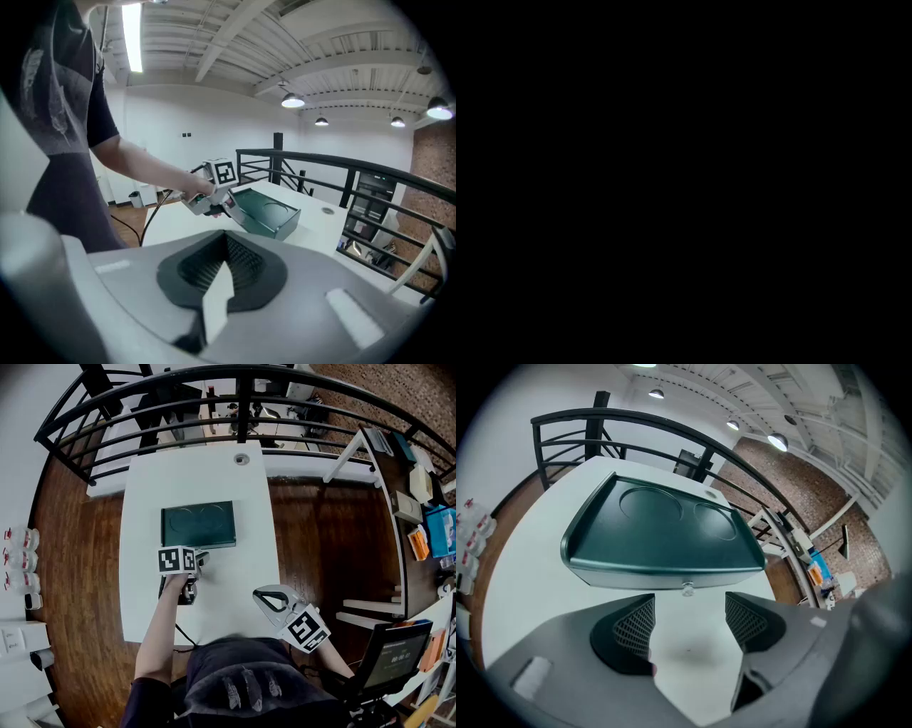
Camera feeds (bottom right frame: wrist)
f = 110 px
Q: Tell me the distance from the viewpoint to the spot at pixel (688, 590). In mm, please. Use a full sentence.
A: Seen from the camera, the spot at pixel (688, 590) lies at a depth of 126 mm.
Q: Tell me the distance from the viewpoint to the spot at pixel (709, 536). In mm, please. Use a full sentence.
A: Seen from the camera, the spot at pixel (709, 536) lies at a depth of 140 mm.
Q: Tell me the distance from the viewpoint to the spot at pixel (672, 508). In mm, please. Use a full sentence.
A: Seen from the camera, the spot at pixel (672, 508) lies at a depth of 141 mm.
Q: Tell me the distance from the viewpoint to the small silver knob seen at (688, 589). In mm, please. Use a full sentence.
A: Seen from the camera, the small silver knob seen at (688, 589) lies at a depth of 127 mm.
